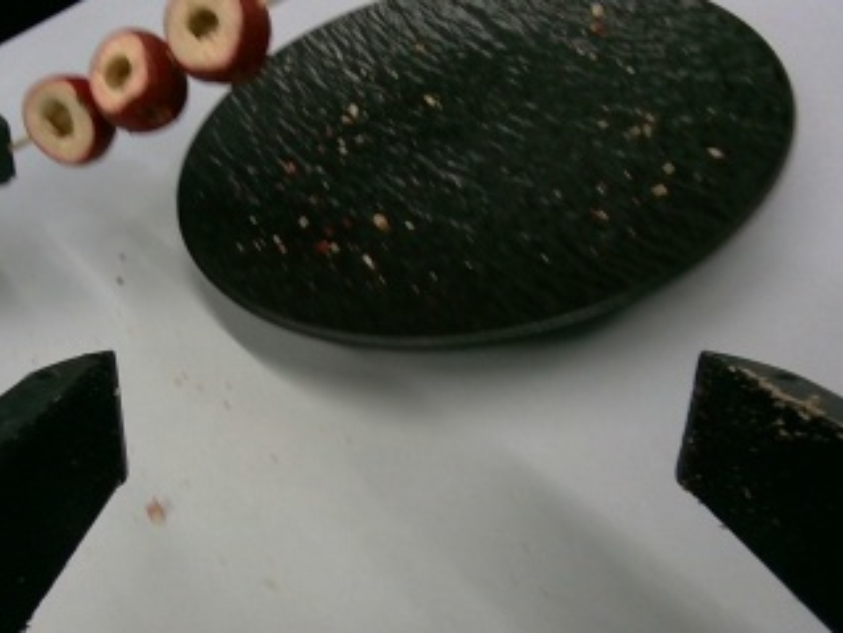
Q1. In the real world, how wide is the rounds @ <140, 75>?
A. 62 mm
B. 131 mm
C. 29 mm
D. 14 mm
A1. C

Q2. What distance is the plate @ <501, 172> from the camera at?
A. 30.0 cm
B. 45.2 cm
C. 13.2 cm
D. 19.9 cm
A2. D

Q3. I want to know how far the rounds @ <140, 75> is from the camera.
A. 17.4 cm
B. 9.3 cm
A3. A

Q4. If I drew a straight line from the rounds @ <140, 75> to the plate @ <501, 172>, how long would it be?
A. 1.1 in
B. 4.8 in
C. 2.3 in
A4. B

